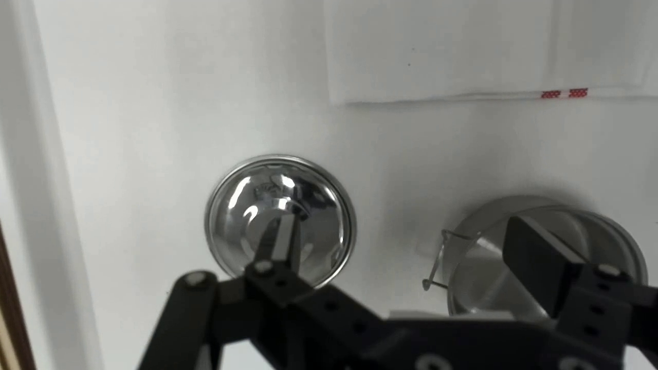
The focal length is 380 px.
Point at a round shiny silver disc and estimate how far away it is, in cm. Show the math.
Position in the image: (277, 185)
Edges: (206, 209), (355, 227)
Span in the image = √((355 − 206)² + (227 − 209)²) = 150 px
True span ≈ 9.2 cm
Depth = focal length × true span / span in the image = 380 × 9.2 / 150 = 23.3 cm
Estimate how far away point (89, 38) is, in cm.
20.8
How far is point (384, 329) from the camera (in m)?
0.085
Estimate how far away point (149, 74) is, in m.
0.212
